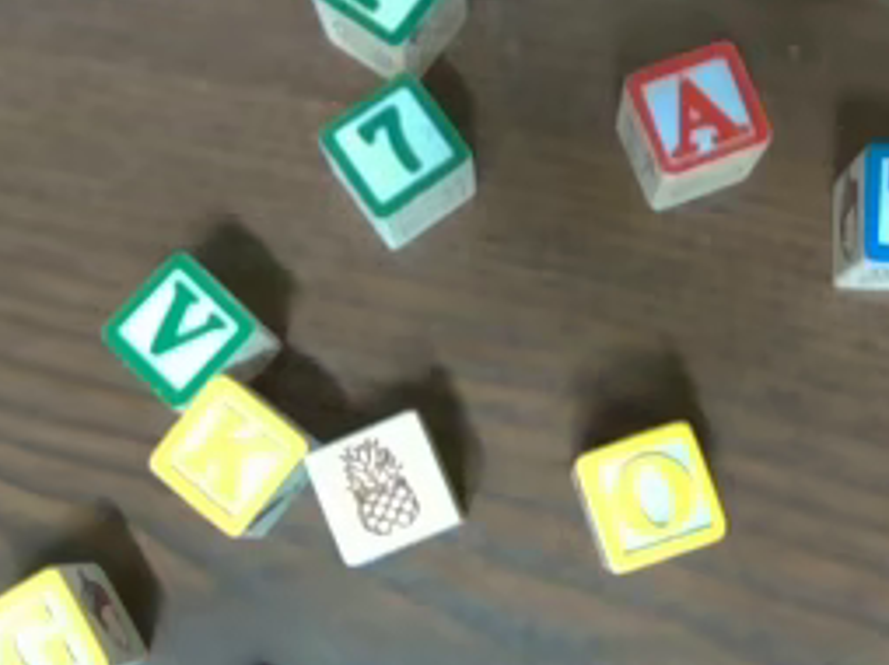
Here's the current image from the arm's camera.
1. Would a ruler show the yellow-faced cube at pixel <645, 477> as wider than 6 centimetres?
no
